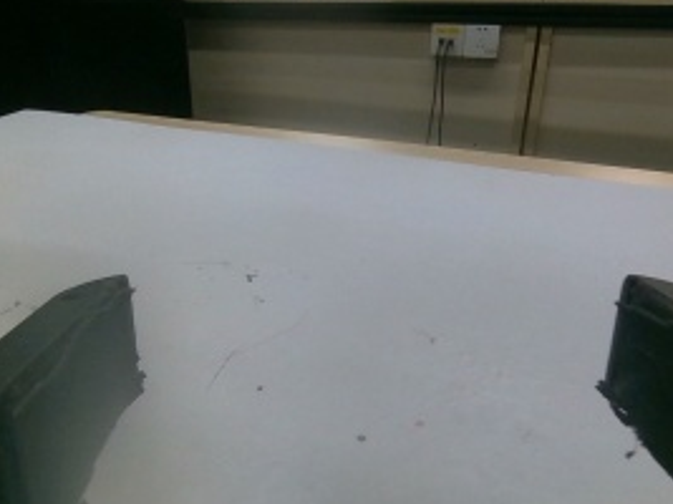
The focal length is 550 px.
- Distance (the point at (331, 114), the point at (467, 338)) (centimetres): 148
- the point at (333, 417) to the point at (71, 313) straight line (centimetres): 14
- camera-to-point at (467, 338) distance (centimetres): 24
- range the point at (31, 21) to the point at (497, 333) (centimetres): 107
